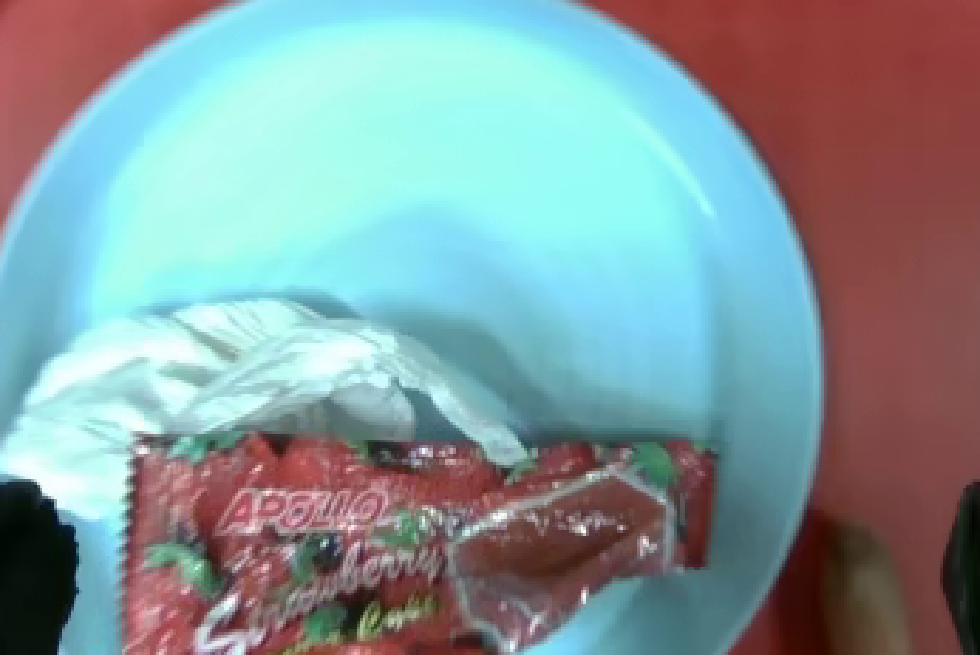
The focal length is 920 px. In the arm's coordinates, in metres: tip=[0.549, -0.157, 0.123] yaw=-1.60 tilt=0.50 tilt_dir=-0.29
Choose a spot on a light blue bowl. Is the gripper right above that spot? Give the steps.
Light blue bowl: at (403, 146)
Where the gripper would land: (437, 378)
Offset right in the picture ≈ -0.007 m
Offset up in the picture ≈ 0.051 m
Picture right, in the arm's axes = (cos(yaw), sin(yaw)) = (cos(-1.60), sin(-1.60)) = (-0.029, -1.000)
Picture up, in the arm's axes = (-sin(yaw), cos(yaw)) = (1.000, -0.029)
Move = offset right · picture right + offset up · picture up = -0.007 · (-0.029, -1.000) + 0.051 · (1.000, -0.029) = (0.051, 0.006) m
Target = tip + move = (0.549, -0.157) + (0.051, 0.006) = (0.600, -0.151) m
Length of the move = √(0.051² + 0.006²) = 0.051 m
Lined up (within 0.02 m)? 0.051 ≥ 0.02, so no
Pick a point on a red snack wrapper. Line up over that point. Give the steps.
Red snack wrapper: at (332, 557)
Where the gripper would land: (437, 378)
Offset right in the picture ≈ -0.021 m
Offset up in the picture ≈ -0.033 m
Picture right, in the arm's axes = (cos(yaw), sin(yaw)) = (cos(-1.60), sin(-1.60)) = (-0.029, -1.000)
Picture up, in the arm's axes = (-sin(yaw), cos(yaw)) = (1.000, -0.029)
Move = offset right · picture right + offset up · picture up = -0.021 · (-0.029, -1.000) + (-0.033) · (1.000, -0.029) = (-0.032, 0.022) m
Target = tip + move = (0.549, -0.157) + (-0.032, 0.022) = (0.517, -0.135) m
Length of the move = √((-0.032)² + 0.022²) = 0.039 m
Lined up before moving (within 0.02 m)? 0.039 ≥ 0.02, so no
